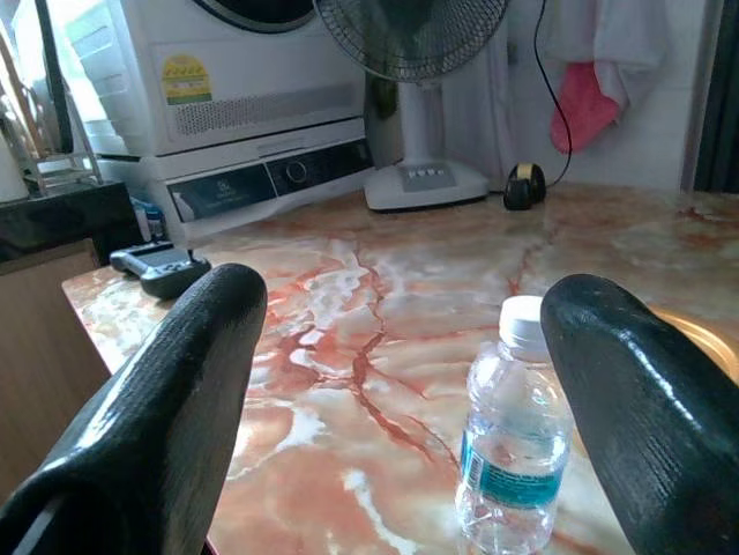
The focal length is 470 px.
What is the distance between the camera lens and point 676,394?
62 millimetres

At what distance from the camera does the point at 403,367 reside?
407mm

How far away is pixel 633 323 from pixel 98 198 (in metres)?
1.062

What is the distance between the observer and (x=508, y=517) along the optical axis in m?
0.220

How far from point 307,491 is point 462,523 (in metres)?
0.098

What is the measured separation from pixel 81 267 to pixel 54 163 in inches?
9.07

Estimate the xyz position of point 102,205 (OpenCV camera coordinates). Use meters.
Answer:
(-0.549, -0.139, 0.945)

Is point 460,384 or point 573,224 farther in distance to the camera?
point 573,224

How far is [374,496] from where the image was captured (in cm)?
28.2

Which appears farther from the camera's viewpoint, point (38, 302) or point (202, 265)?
point (38, 302)

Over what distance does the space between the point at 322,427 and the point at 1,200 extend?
88.5 centimetres

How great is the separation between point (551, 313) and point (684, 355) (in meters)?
0.033

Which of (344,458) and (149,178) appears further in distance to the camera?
(149,178)

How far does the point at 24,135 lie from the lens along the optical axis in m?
0.896

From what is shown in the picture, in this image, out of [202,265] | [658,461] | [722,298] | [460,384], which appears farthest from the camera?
[202,265]

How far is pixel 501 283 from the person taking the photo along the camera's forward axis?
1.756 ft

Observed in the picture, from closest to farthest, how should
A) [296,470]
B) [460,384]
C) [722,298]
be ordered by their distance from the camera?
1. [296,470]
2. [460,384]
3. [722,298]

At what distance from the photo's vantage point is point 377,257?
26.12 inches

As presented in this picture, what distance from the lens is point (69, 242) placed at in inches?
36.29

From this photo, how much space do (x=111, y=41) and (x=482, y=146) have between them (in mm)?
774

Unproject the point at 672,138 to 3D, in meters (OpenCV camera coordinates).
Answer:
(0.557, -0.252, 0.867)

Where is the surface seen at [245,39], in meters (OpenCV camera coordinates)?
(-0.257, -0.470, 0.940)

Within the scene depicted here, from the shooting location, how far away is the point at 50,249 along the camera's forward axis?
90.3cm
